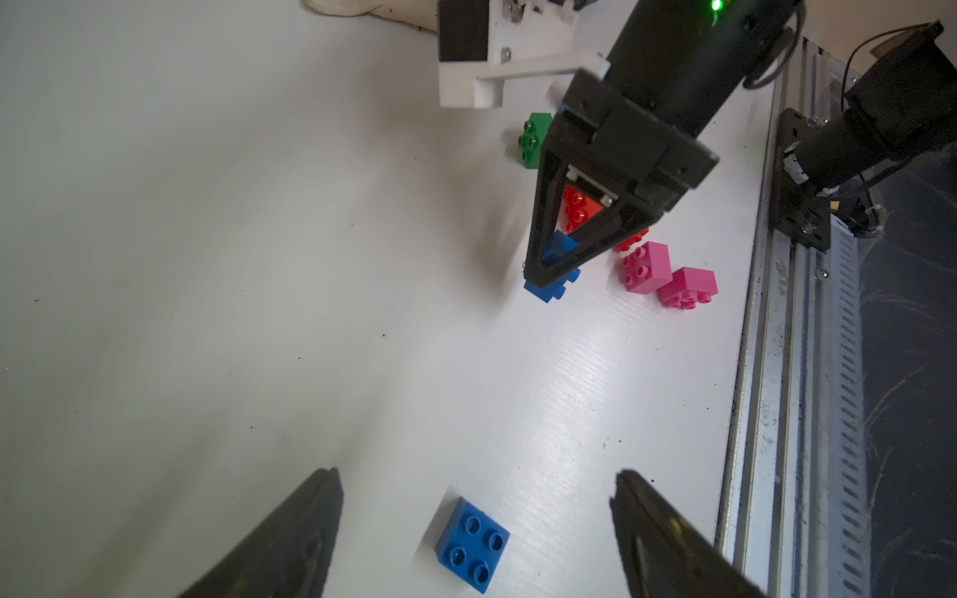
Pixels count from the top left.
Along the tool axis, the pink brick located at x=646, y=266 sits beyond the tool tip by nineteen centimetres.
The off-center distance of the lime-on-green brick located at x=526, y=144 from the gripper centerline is five centimetres right.
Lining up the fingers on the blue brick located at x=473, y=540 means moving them zero centimetres left and twelve centimetres down.
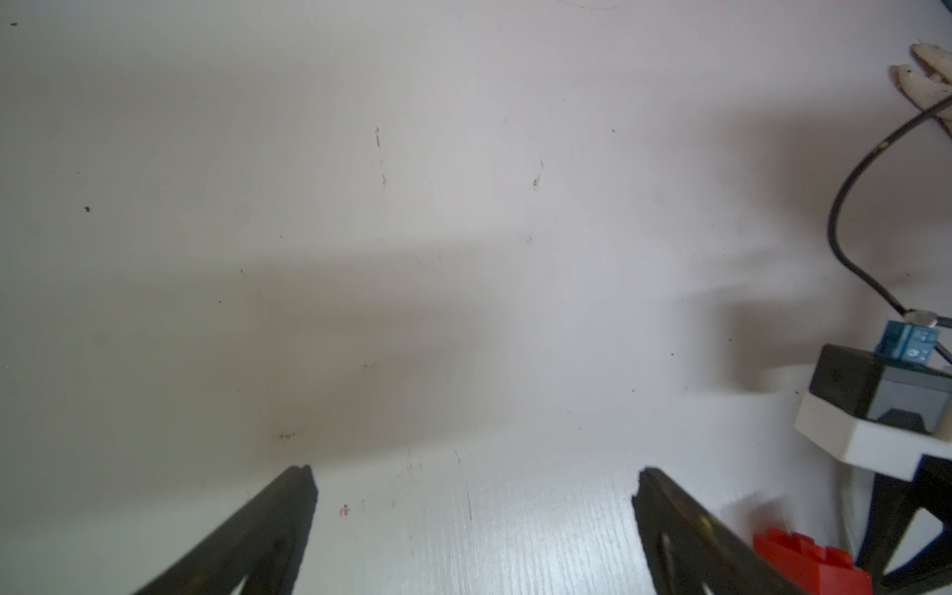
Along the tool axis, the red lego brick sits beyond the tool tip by two centimetres.
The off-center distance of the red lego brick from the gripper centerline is sixteen centimetres right.
